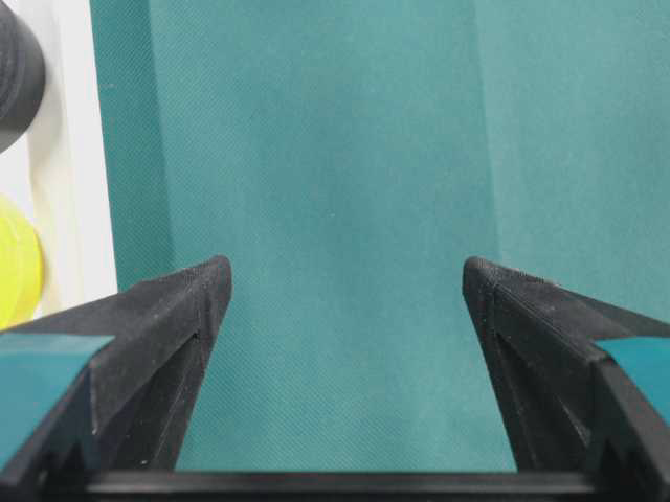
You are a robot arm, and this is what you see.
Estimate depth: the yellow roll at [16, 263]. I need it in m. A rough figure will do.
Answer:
0.24
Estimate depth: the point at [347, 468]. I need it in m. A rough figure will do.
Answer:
0.25
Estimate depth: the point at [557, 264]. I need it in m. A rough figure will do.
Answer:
0.25
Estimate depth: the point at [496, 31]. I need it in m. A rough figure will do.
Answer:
0.26
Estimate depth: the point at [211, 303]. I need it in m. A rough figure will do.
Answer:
0.15
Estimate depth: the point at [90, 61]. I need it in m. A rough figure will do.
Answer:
0.22
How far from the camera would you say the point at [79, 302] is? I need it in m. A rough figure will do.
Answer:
0.25
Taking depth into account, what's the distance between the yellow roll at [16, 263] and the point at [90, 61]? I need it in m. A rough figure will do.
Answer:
0.08
